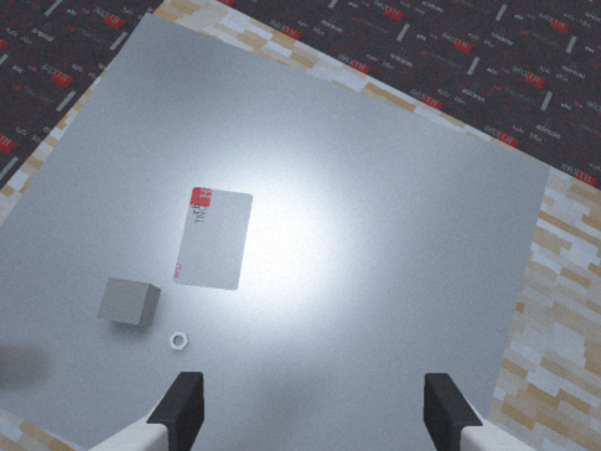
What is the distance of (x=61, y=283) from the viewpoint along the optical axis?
338mm

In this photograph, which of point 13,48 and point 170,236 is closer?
point 170,236

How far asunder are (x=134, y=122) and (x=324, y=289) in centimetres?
23.1

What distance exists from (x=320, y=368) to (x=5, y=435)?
236 millimetres

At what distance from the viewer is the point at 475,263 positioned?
0.354 meters

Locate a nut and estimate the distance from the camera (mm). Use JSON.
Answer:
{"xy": [174, 338], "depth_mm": 323}

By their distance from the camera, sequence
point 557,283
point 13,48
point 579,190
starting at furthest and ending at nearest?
point 13,48
point 579,190
point 557,283

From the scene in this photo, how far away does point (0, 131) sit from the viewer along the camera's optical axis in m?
1.116

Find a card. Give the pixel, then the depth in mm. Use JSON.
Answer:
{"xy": [213, 239], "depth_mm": 352}

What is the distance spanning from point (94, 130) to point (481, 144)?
14.15 inches

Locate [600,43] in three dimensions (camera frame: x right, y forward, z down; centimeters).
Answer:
(93.7, 127.3, -56.7)

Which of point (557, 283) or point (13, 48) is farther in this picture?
point (13, 48)

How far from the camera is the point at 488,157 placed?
0.384m

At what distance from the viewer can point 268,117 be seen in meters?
0.389

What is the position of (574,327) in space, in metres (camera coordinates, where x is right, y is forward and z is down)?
(0.229, 0.341, 0.085)

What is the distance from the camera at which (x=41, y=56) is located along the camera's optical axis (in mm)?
1190

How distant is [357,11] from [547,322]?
3.923 ft

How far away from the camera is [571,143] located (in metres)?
1.166

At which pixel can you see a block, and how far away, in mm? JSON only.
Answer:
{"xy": [129, 302], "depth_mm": 305}

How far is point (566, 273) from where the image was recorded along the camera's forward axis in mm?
355
